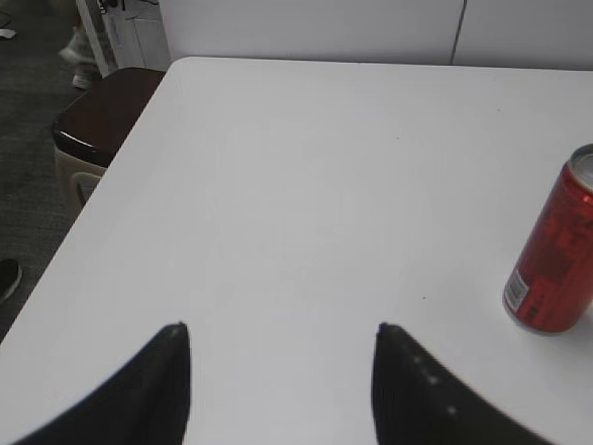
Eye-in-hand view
what's the side-to-side gap from the fingers to the red can at (553, 249)
I need it in cm.
Answer: Right: 17.4 centimeters
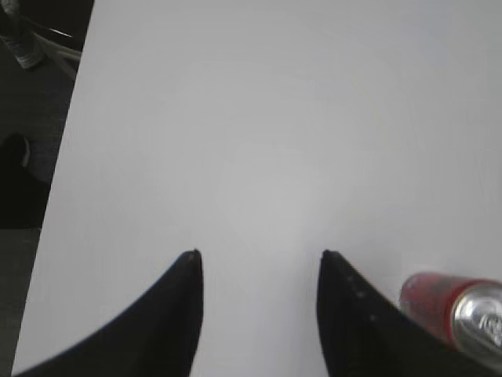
what's the side-to-side gap from the fingers to the red soda can at (455, 310)
I need it in cm.
Answer: Right: 12.4 centimeters
